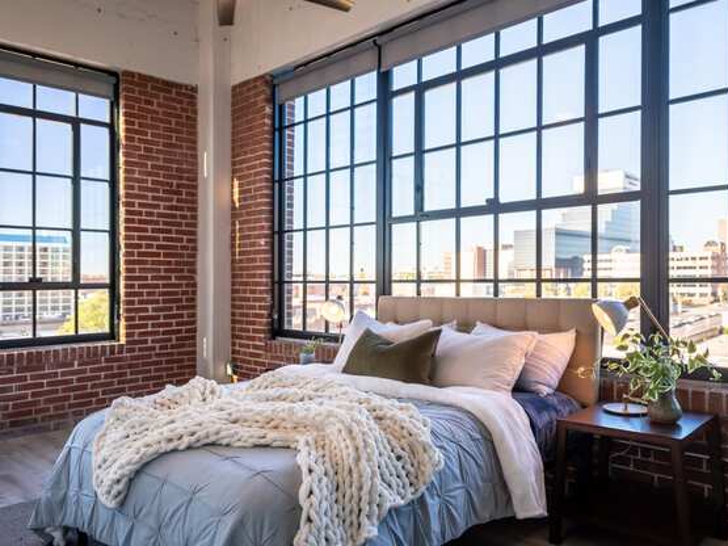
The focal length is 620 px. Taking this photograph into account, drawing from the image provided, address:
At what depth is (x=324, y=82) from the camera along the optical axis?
5214mm

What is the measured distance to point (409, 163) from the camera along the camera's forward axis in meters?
4.68

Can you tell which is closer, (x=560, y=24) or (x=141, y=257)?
(x=560, y=24)

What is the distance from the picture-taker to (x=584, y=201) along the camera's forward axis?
3714 mm

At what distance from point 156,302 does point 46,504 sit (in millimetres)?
3018

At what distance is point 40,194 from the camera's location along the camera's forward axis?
5.07 meters

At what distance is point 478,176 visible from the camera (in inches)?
167

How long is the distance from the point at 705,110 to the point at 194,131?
4.32 m

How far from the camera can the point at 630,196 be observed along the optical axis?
3.53 meters

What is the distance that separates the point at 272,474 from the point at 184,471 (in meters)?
0.36

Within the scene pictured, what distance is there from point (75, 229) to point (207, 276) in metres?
1.23

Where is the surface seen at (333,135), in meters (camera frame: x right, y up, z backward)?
(-0.26, 1.18, -5.28)

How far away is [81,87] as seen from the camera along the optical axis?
17.2 ft

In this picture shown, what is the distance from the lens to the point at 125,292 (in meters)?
5.42

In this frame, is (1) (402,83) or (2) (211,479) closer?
(2) (211,479)

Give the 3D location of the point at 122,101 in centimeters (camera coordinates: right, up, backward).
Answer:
(-215, 152, -542)

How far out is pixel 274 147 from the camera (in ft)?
18.7

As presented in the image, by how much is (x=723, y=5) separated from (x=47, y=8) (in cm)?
486

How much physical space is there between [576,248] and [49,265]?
416 centimetres

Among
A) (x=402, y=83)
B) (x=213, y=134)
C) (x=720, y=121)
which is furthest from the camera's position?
(x=213, y=134)

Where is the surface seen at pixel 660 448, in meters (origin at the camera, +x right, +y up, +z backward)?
(1.56, -0.92, -3.29)

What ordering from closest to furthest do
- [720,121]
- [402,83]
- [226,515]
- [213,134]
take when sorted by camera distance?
[226,515]
[720,121]
[402,83]
[213,134]
